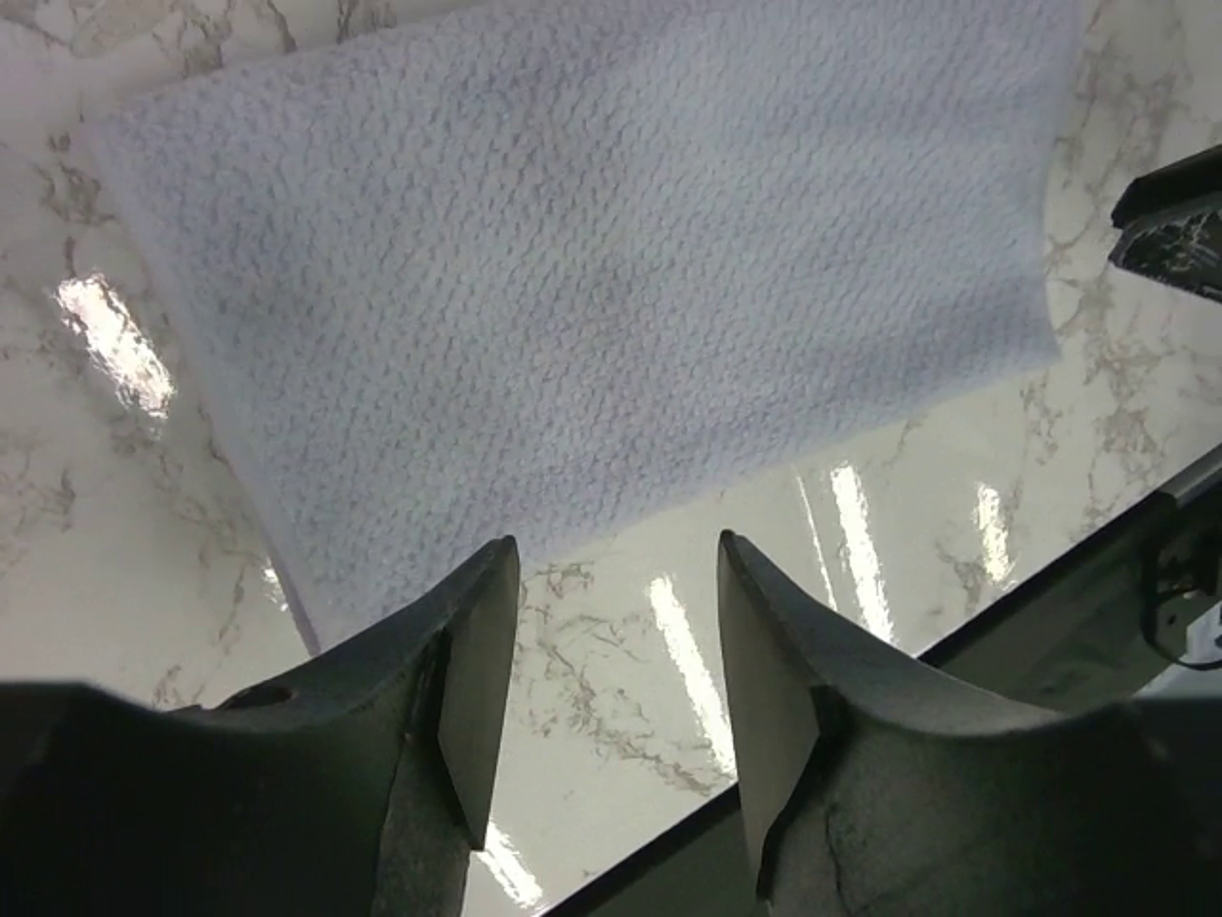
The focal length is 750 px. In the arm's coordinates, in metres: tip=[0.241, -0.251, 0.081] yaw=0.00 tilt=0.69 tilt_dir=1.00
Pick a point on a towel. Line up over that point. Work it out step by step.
Towel: pixel (527, 268)
Where the gripper would land: (520, 464)
Error right in the picture ≈ 0.003 m
Error up in the picture ≈ 0.053 m
Picture right, in the arm's axes = (cos(yaw), sin(yaw)) = (cos(0.00), sin(0.00)) = (1.000, 0.000)
Picture up, in the arm's axes = (-sin(yaw), cos(yaw)) = (0.000, 1.000)
Move = error right × picture right + error up × picture up = 0.003 × (1.000, 0.000) + 0.053 × (0.000, 1.000) = (0.003, 0.053) m
Goal = tip + move = (0.241, -0.251) + (0.003, 0.053) = (0.244, -0.198) m
Distance to move = √(0.003² + 0.053²) = 0.053 m
Lined up to begin with (within 0.02 m)? 0.053 ≥ 0.02, so no
